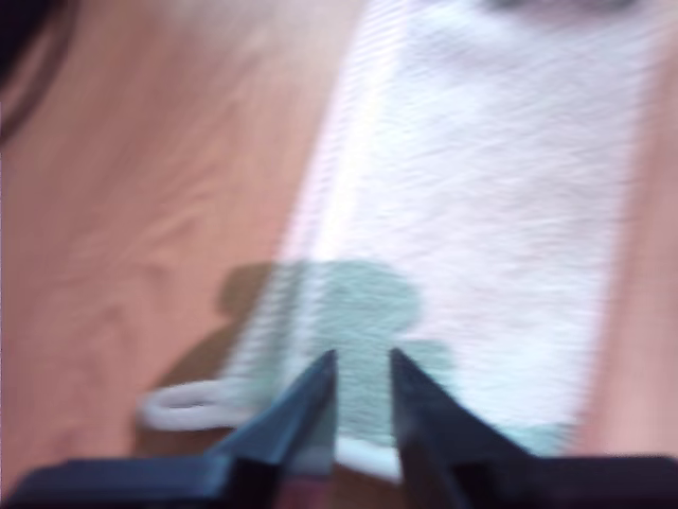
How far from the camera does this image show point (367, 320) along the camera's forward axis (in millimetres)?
227

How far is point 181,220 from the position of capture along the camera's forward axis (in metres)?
0.26

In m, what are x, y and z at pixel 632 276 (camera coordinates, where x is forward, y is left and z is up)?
(0.216, -0.128, -0.007)

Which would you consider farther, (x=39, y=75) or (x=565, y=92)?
(x=39, y=75)

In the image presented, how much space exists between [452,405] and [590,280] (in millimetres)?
150

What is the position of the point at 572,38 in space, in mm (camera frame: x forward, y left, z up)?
(254, -119, 117)

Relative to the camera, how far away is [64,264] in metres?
0.27

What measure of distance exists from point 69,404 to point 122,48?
0.704ft

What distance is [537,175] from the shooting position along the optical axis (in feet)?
0.77

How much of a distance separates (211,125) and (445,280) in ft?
0.52

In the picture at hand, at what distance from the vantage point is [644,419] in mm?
200

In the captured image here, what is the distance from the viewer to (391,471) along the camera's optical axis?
0.672 ft

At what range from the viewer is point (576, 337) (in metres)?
0.21

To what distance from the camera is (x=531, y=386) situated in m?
0.21

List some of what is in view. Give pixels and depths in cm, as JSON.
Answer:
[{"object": "towel", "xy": [499, 190], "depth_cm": 23.5}]

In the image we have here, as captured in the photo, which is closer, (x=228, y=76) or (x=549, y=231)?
(x=549, y=231)

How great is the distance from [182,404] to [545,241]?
0.619 ft

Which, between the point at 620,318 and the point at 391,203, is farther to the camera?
the point at 391,203
